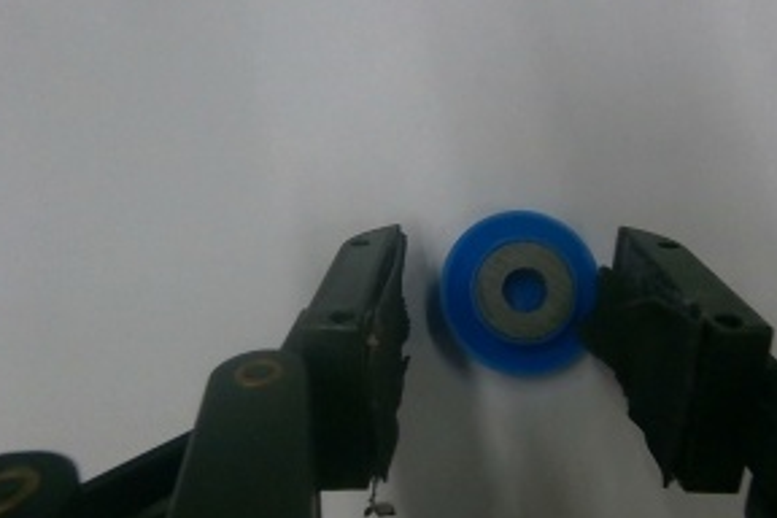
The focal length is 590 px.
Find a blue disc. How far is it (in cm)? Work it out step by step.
Pixel: (535, 300)
Edges: (518, 211), (518, 373)
Size in the image = 373 - 211 = 162 px
Real size ≈ 2.9 cm
Depth = focal length × real size / size in the image = 590 × 2.9 / 162 = 10.6 cm
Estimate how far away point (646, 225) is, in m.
0.116
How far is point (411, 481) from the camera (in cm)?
10.7
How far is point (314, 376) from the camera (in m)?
0.075
